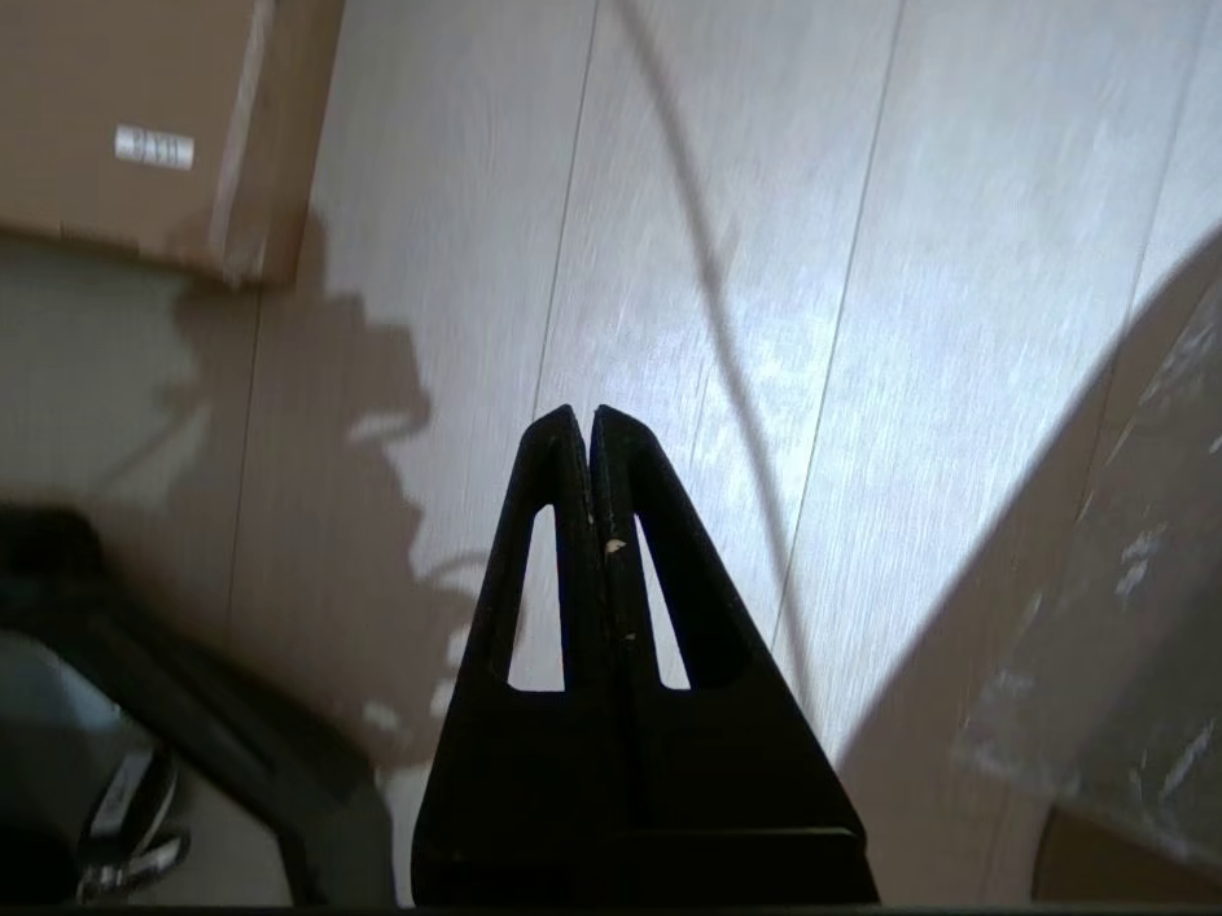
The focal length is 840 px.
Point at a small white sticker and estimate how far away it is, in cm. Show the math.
Location: (158, 149)
Opposite edges: (115, 141), (193, 155)
Apparent size = sqrt((193 - 115)**2 + (155 - 141)**2) = 79 px
Actual size ~ 4.1 cm
Distance = focal length * actual size / apparent size = 840 * 4.1 / 79 = 43.6 cm
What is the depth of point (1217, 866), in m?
0.635
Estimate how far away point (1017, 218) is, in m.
0.570
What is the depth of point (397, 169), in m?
0.572
